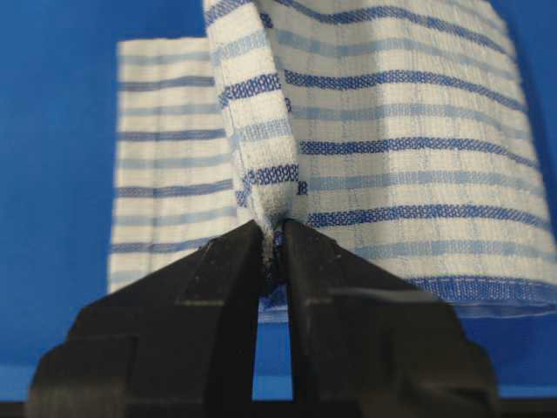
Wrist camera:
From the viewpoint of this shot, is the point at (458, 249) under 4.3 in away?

No

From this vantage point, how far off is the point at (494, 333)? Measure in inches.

9.0 in

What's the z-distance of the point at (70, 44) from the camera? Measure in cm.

28.6 cm

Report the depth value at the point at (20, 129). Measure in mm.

273 mm

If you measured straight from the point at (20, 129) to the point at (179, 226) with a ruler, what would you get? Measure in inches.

3.9 in

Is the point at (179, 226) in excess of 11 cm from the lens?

Yes

